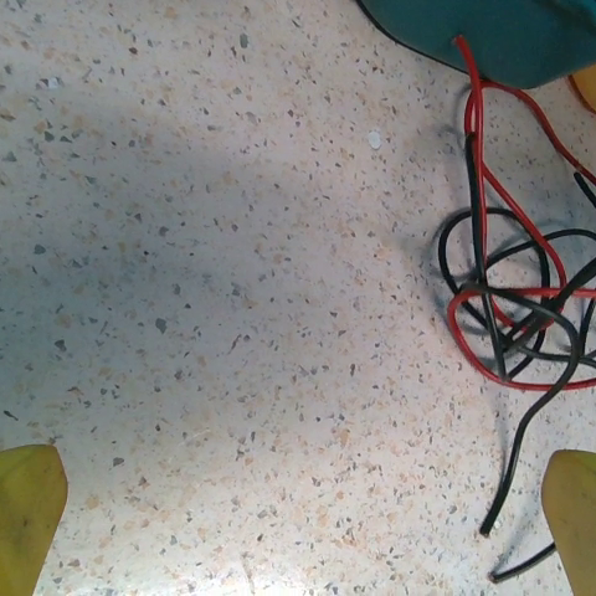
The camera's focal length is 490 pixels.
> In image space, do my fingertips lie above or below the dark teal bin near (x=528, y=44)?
In the frame, the fingertips are below the dark teal bin near (x=528, y=44).
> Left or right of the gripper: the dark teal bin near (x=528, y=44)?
From what I can see, right.
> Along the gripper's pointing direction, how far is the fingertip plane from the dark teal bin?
16 cm along the approach axis.
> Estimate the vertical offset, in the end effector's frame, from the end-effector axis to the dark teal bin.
Nudge it 8 cm up.
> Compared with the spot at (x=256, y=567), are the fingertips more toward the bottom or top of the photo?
The fingertips are closer to the top edge than the spot at (x=256, y=567).
